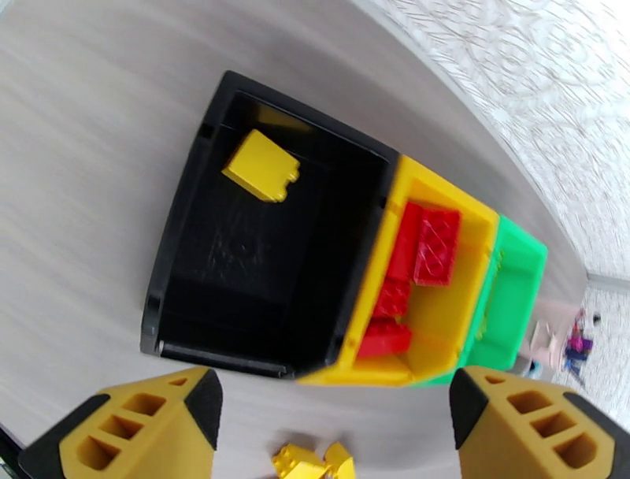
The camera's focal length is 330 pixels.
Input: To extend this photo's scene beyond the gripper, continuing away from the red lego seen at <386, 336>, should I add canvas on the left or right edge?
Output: Left
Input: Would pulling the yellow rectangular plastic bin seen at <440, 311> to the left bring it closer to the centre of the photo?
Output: Yes
